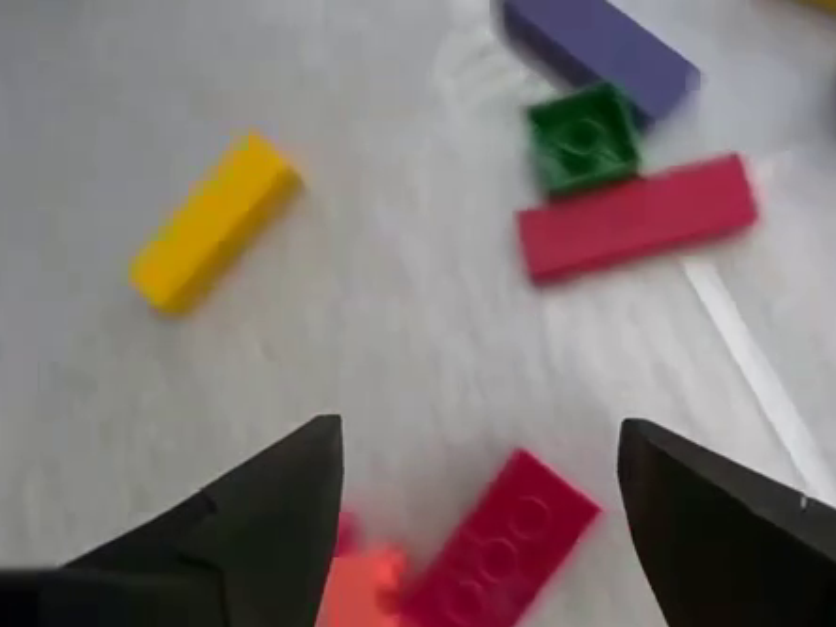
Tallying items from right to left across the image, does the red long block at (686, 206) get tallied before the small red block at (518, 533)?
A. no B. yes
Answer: B. yes
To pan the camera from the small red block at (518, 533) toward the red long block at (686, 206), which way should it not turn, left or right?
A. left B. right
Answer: A. left
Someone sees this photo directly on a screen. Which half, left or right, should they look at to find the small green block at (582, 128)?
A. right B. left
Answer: A. right
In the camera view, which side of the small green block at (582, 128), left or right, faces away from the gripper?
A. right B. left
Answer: A. right
